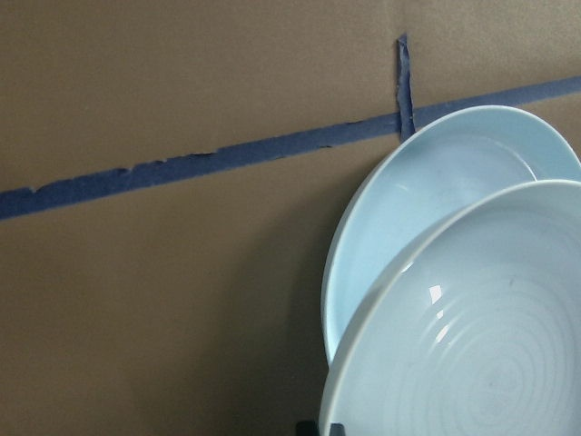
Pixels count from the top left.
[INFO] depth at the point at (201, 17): 17.0 cm.
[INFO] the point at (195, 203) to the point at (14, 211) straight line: 6.6 cm.
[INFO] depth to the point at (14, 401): 16.4 cm.
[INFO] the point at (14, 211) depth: 15.5 cm.
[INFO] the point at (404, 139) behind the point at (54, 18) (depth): 6.5 cm.
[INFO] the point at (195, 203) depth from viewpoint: 18.0 cm.
